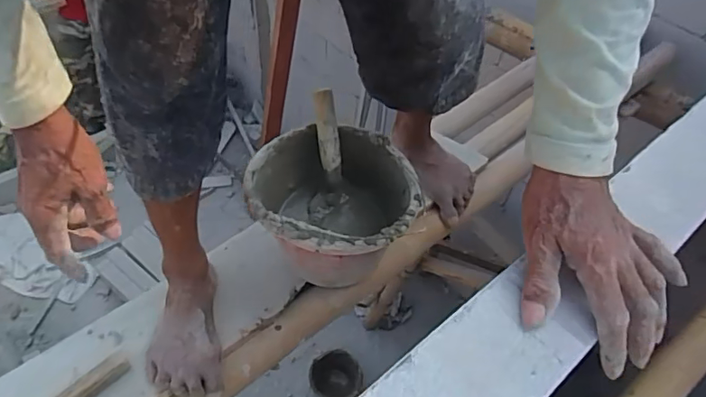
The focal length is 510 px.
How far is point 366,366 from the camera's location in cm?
256.4

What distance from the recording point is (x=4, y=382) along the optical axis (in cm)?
70.9

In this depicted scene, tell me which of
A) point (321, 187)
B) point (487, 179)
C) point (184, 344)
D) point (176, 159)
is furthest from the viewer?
point (487, 179)

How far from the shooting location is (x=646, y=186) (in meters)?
0.452

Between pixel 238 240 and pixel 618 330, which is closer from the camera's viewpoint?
pixel 618 330

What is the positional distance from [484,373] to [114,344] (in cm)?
59.6

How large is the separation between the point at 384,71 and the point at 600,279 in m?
0.424

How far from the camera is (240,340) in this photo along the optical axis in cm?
73.3

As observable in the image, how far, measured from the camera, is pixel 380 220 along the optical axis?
2.891ft

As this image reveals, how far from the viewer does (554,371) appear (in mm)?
329

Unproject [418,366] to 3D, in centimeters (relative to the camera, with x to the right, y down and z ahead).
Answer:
(4.2, 10.8, 32.7)

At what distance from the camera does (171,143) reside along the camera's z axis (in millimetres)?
527

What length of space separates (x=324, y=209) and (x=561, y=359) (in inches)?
20.56

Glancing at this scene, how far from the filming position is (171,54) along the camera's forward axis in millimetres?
448

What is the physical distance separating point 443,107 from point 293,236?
29.5 centimetres

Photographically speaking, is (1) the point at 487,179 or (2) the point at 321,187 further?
(1) the point at 487,179

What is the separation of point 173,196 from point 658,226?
1.627ft

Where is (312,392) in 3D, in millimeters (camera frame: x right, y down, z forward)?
(-197, 956, 2498)

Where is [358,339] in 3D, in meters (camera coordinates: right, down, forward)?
(0.031, 0.742, 2.668)

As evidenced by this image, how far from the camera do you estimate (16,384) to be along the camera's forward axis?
2.312ft

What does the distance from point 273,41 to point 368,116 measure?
23.27 inches

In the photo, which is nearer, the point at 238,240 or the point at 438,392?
the point at 438,392

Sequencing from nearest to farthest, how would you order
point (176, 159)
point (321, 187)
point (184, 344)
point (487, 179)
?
point (176, 159)
point (184, 344)
point (321, 187)
point (487, 179)
